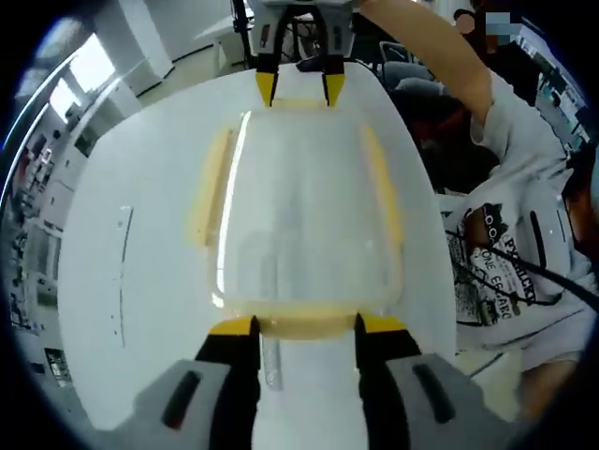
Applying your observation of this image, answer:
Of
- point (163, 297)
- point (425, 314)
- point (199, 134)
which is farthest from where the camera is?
point (199, 134)

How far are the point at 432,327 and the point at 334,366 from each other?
5.39 inches

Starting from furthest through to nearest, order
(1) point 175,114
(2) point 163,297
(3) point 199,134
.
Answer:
(1) point 175,114 > (3) point 199,134 > (2) point 163,297

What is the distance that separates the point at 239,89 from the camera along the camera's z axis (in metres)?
0.393

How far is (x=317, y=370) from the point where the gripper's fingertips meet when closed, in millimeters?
143

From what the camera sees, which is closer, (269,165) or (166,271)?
(269,165)

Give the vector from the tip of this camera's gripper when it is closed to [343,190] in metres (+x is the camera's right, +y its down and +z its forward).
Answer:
(0.043, -0.084, 0.071)

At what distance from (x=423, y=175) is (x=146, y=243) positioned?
48.2cm

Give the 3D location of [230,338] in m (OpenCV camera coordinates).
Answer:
(-0.035, 0.054, 0.077)

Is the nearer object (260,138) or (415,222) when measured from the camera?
(260,138)

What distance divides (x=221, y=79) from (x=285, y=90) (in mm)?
251

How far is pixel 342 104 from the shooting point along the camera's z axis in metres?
0.339

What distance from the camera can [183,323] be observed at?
217mm

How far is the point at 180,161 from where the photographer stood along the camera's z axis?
0.320m

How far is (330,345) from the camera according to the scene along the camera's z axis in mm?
201

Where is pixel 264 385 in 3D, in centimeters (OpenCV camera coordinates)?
(-5.0, 20.4, 18.4)

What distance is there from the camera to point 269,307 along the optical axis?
0.118 meters

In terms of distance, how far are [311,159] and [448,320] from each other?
0.277 m

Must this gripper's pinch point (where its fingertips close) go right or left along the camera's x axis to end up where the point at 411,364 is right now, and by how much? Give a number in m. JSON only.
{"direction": "right", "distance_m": 0.043}

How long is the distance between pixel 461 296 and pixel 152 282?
0.550 metres

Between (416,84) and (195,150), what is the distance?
87.0cm

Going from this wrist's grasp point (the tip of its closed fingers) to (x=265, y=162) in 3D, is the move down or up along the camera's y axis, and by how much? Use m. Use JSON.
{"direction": "up", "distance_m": 0.116}

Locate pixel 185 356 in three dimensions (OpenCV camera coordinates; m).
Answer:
(-0.171, 0.191, 0.199)

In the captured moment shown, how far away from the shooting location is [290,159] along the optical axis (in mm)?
206

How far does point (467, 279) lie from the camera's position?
258mm

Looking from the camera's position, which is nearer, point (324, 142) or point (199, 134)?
point (324, 142)

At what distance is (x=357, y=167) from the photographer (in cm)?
20.2
